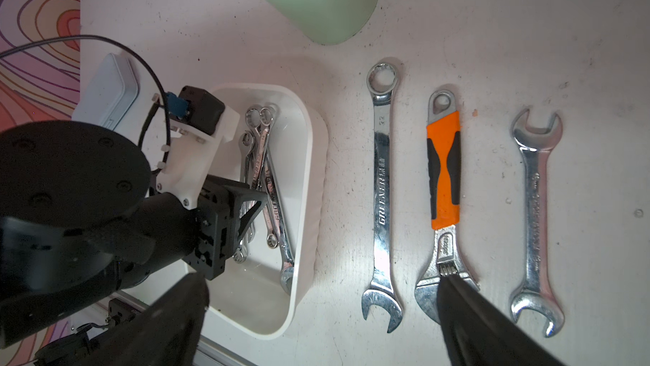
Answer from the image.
Tell me the gap between the fingertips and the open-ended wrench at (532, 297). Measure in centimeters.
Distance is 21.4 centimetres.

